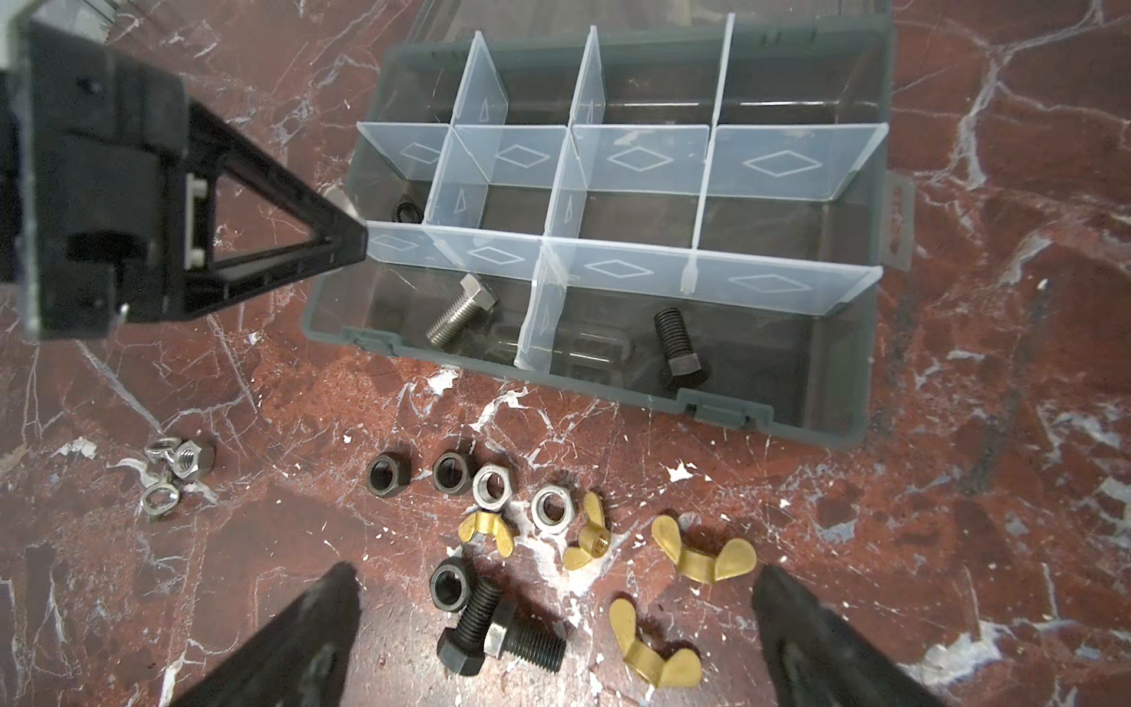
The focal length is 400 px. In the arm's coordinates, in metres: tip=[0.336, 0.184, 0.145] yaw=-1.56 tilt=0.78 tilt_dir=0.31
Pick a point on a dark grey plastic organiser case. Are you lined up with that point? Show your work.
Dark grey plastic organiser case: at (634, 175)
Going straight down, the gripper lands at: (614, 519)
Offset right in the image: about 0.022 m
Offset up in the image: about 0.186 m
Image right, in the arm's axes = (cos(yaw), sin(yaw)) = (cos(-1.56), sin(-1.56)) = (0.011, -1.000)
Image up, in the arm's axes = (-sin(yaw), cos(yaw)) = (1.000, 0.011)
Move = offset right * image right + offset up * image up = 0.022 * (0.011, -1.000) + 0.186 * (1.000, 0.011) = (0.186, -0.020) m
New position = tip + move = (0.336, 0.184) + (0.186, -0.020) = (0.522, 0.164) m
Distance to move = sqrt(0.186^2 + (-0.020)^2) = 0.187 m
Lined up (within 0.02 m)? 0.187 >= 0.02, so no
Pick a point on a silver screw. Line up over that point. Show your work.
Silver screw: at (477, 300)
Going straight down, the gripper lands at: (614, 519)
Offset right in the image: about -0.077 m
Offset up in the image: about 0.120 m
Image right, in the arm's axes = (cos(yaw), sin(yaw)) = (cos(-1.56), sin(-1.56)) = (0.011, -1.000)
Image up, in the arm's axes = (-sin(yaw), cos(yaw)) = (1.000, 0.011)
Move = offset right * image right + offset up * image up = -0.077 * (0.011, -1.000) + 0.120 * (1.000, 0.011) = (0.119, 0.078) m
New position = tip + move = (0.336, 0.184) + (0.119, 0.078) = (0.455, 0.262) m
Distance to move = sqrt(0.119^2 + 0.078^2) = 0.142 m
Already lined up (within 0.02 m)? 0.142 >= 0.02, so no
